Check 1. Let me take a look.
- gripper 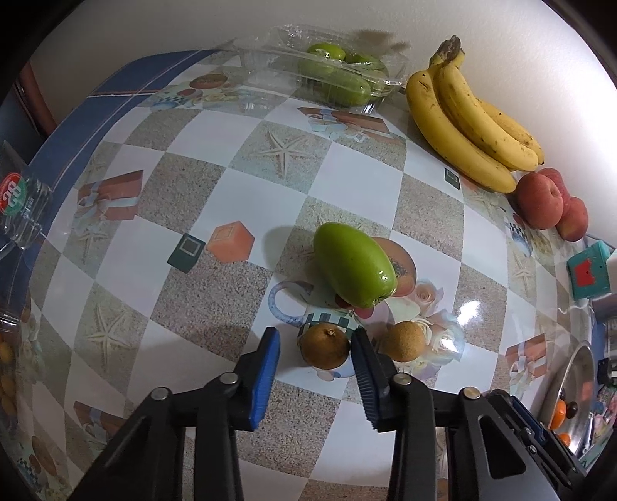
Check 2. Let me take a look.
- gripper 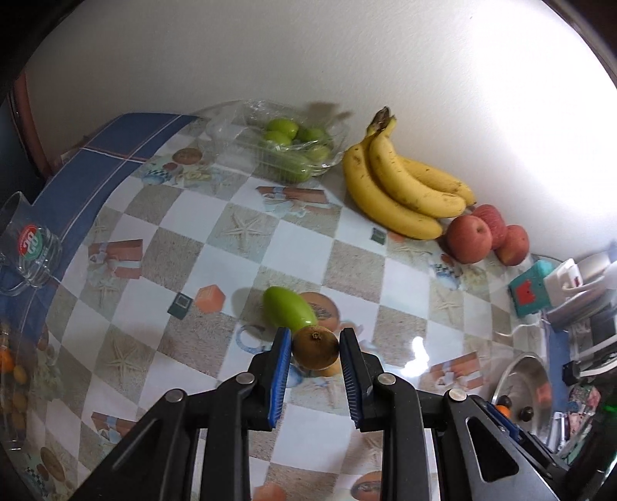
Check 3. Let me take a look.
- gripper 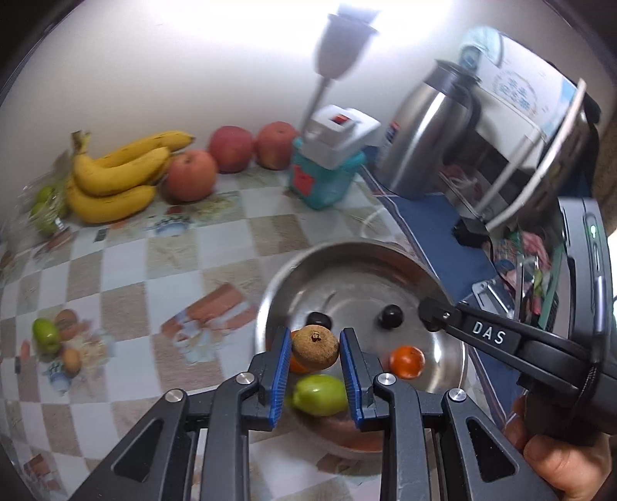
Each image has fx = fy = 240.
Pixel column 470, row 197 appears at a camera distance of 48.3 cm.
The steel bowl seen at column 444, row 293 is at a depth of 25.9 cm.
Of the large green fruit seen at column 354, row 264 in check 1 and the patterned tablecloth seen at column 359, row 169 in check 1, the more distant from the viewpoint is the patterned tablecloth.
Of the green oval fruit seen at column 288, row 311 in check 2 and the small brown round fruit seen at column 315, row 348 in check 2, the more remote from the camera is the green oval fruit.
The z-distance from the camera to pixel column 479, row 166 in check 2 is 30.7 cm.
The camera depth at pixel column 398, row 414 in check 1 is 6.4 cm.
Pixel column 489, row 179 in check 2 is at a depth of 31.5 cm.
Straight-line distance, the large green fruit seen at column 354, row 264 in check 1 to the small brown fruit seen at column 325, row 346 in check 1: 4.5 cm.
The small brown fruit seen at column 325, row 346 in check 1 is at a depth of 11.8 cm.
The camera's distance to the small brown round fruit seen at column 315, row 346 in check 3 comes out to 11.6 cm.
